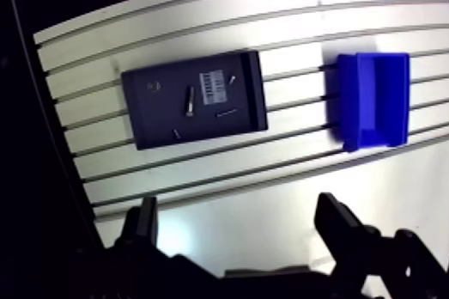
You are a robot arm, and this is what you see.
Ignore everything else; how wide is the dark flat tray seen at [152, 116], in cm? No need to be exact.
Looks like 13 cm.
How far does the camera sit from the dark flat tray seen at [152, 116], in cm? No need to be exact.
About 52 cm.
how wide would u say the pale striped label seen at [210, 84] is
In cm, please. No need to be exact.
4 cm
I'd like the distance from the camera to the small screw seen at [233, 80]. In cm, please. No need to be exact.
Close to 50 cm.
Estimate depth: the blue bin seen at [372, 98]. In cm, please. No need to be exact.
The depth is 50 cm.
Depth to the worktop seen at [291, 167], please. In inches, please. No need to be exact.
The depth is 22 in.
